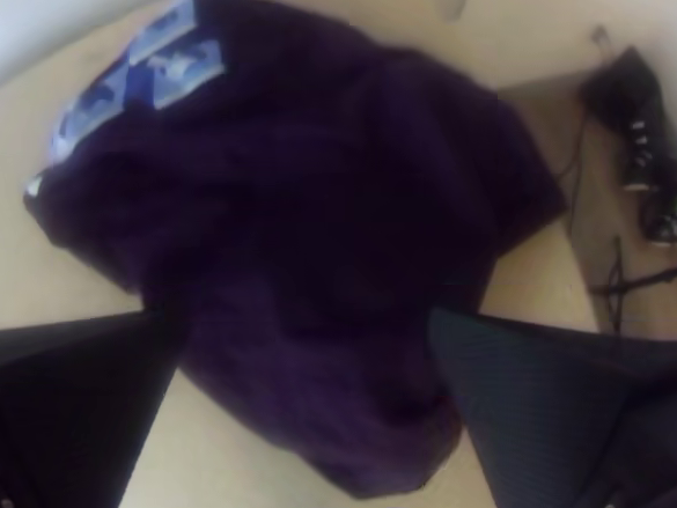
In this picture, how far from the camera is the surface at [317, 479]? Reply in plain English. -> From the lens, the surface at [317, 479] is about 21.9 centimetres away.
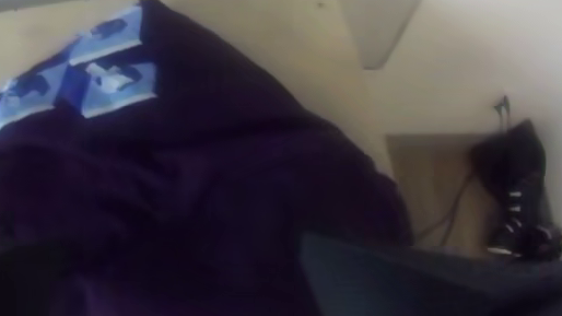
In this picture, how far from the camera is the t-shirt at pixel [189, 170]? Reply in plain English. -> From the lens, the t-shirt at pixel [189, 170] is about 22.7 centimetres away.
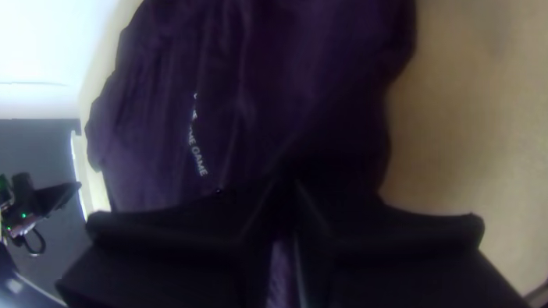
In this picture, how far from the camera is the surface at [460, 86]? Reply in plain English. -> From the lens, the surface at [460, 86] is about 10.4 centimetres away.
